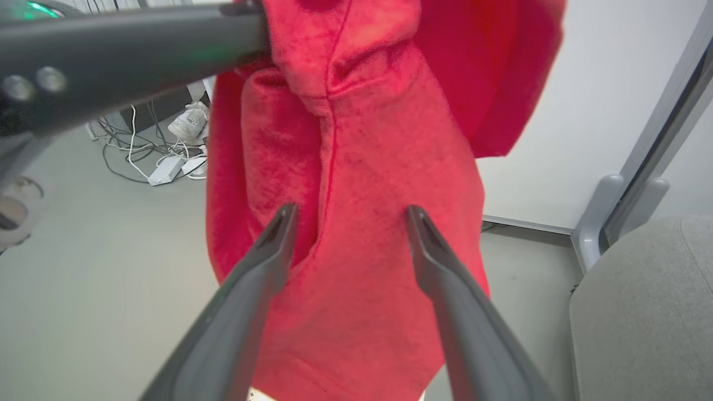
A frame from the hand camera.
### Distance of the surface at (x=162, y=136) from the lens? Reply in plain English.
Measured from the camera, the surface at (x=162, y=136) is 1425 millimeters away.

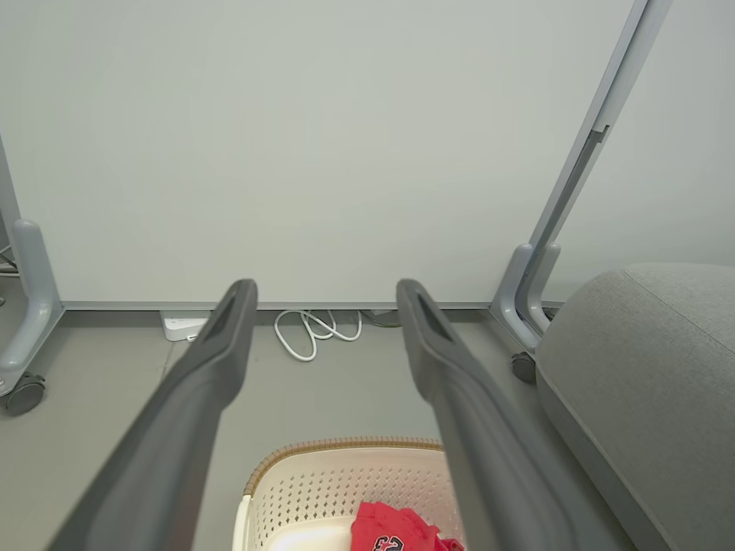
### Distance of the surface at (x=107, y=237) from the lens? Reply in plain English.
Measured from the camera, the surface at (x=107, y=237) is 599 millimeters away.

